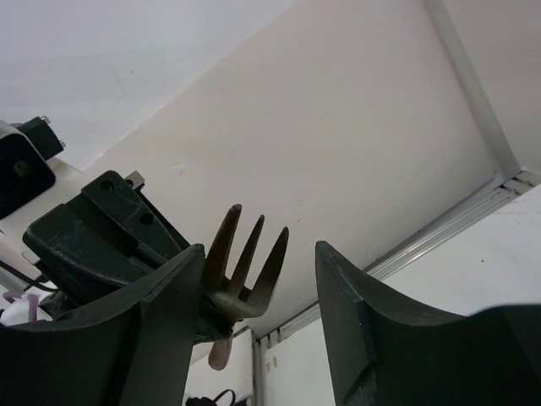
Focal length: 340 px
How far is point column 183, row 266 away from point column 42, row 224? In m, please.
0.114 meters
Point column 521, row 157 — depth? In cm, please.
68.7 centimeters
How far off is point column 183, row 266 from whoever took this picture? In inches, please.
4.4 inches
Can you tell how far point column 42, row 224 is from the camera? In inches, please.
6.9 inches
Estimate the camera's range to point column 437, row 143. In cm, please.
75.3 centimeters
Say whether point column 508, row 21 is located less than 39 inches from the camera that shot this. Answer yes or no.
Yes
